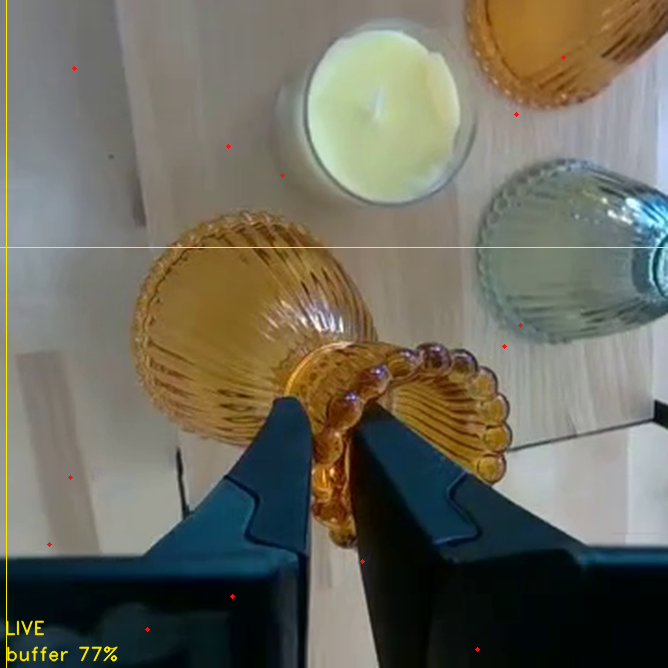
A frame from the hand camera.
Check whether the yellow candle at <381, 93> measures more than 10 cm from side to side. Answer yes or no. No
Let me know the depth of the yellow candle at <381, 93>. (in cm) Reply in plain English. Estimated at 17.9 cm.
